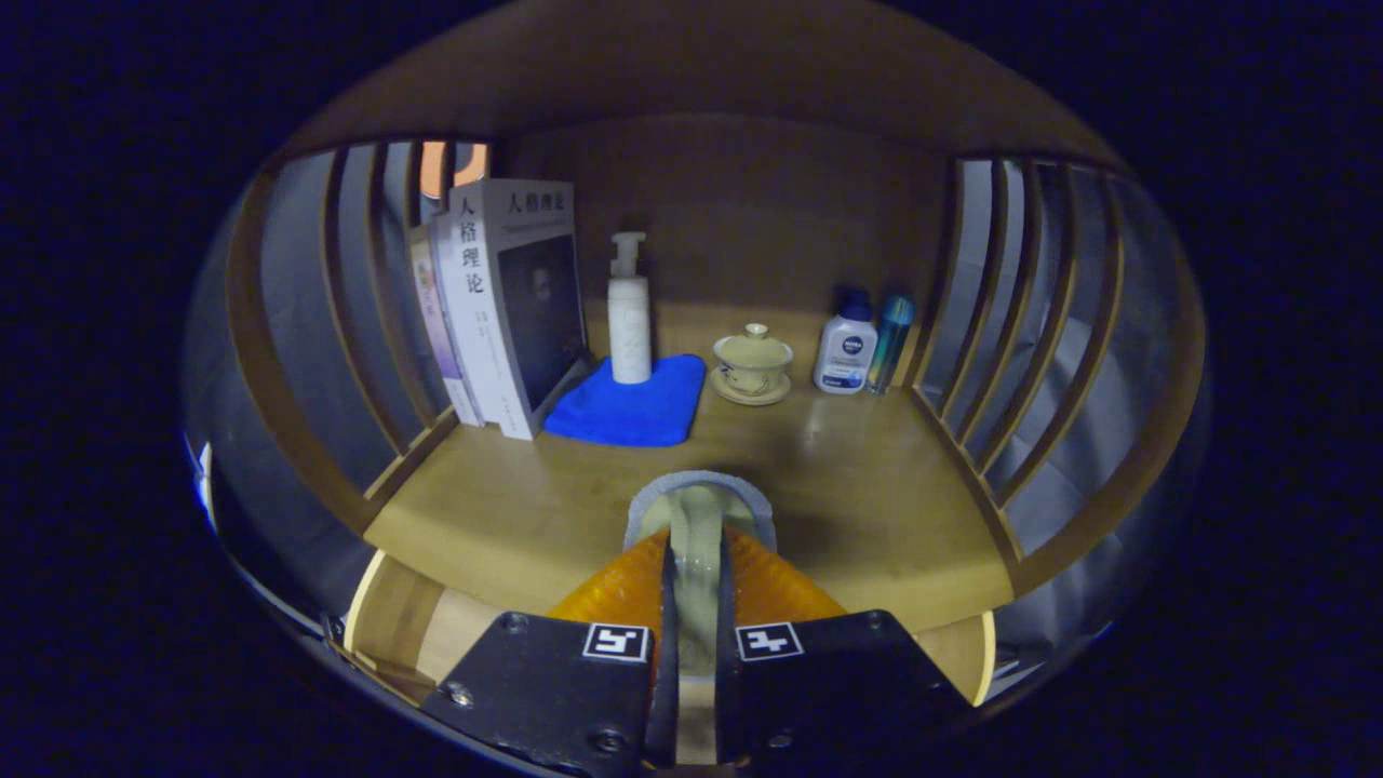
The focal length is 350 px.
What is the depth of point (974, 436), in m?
0.260
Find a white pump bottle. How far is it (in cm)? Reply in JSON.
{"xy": [631, 349], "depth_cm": 36.3}
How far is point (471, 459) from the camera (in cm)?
27.1
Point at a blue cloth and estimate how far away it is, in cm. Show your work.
Location: (617, 414)
Edge pixels: (560, 400), (697, 400)
Span in pixels = 697 - 560 = 137 px
Physical span ≈ 13.5 cm
Distance = focal length * physical span / span in pixels = 350 * 13.5 / 137 = 34.5 cm
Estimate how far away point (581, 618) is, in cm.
7.0
